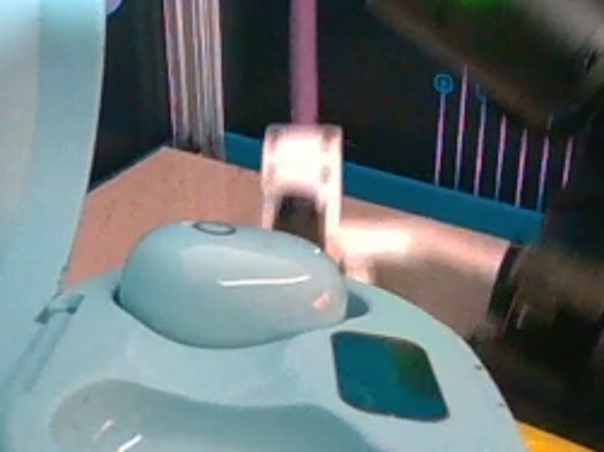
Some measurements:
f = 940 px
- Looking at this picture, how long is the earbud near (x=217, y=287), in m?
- It measures roughly 0.019 m.
